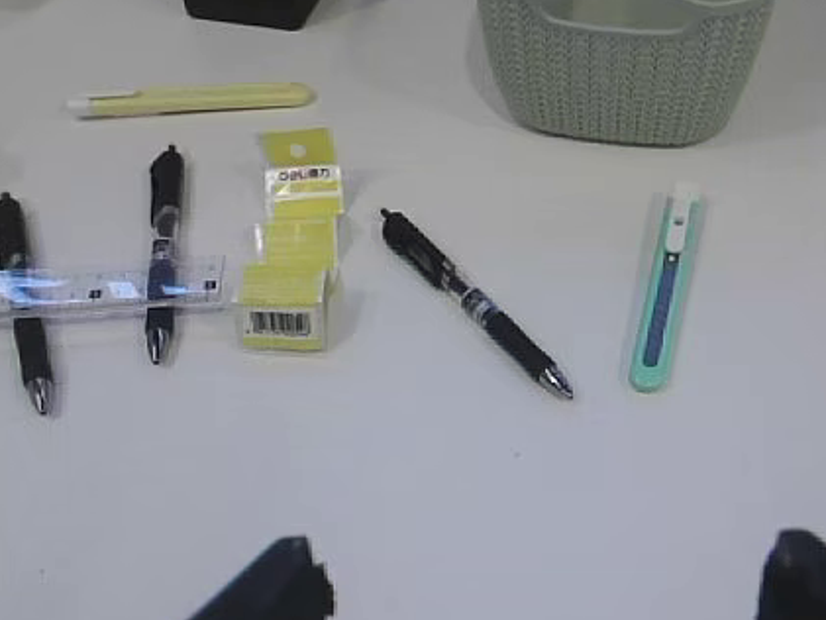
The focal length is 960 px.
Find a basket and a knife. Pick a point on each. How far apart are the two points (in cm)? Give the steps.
Basket: at (630, 26), depth ≈ 45.2 cm
Knife: at (660, 287), depth ≈ 44.4 cm
Difference in the image plane ≈ 12.3 cm
Depth difference = 45.2 - 44.4 = 0.8 cm
Total distance = sqrt(difference in the image plane^2 + depth difference^2) = sqrt(12.3^2 + 0.8^2) = 12.3 cm
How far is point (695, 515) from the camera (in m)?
0.378
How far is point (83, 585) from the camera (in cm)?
36.1
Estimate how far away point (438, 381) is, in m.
0.420
